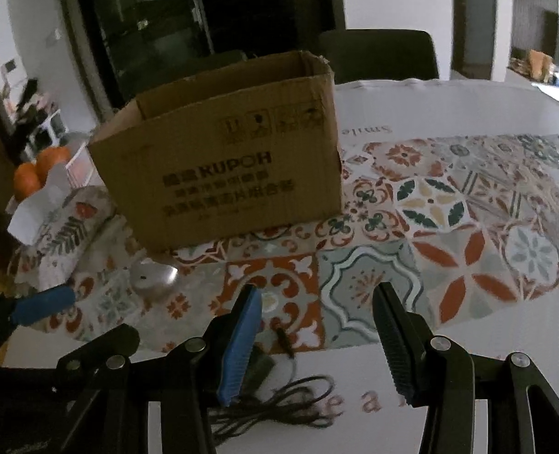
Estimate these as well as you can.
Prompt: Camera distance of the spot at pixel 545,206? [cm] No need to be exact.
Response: approximately 23 cm

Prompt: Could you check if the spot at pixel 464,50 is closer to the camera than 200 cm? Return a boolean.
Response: false

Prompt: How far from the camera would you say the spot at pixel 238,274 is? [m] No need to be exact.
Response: approximately 0.27 m

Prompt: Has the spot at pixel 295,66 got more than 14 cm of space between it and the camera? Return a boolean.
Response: true

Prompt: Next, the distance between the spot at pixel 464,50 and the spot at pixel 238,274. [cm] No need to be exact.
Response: approximately 384 cm

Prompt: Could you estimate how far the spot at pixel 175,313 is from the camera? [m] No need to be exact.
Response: approximately 0.26 m

